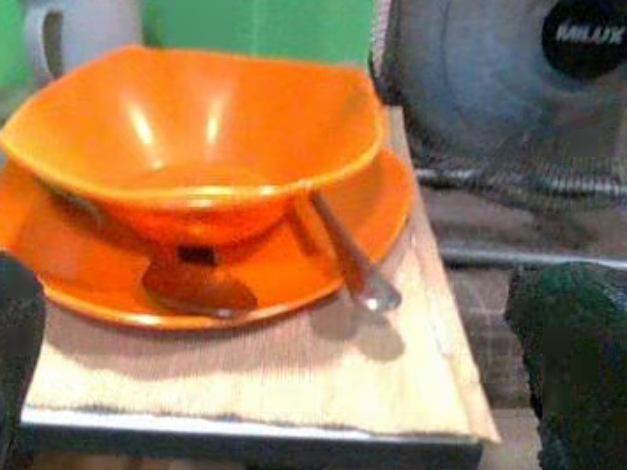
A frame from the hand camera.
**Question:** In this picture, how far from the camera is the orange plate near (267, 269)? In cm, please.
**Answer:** 32.5

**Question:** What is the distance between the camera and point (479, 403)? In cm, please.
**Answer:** 27.5

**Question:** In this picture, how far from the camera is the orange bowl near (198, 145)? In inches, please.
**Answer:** 16.4

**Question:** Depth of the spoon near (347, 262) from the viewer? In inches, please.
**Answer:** 12.6

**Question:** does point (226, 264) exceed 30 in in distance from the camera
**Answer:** No

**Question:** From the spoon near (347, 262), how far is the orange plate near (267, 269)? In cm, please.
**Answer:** 3.6

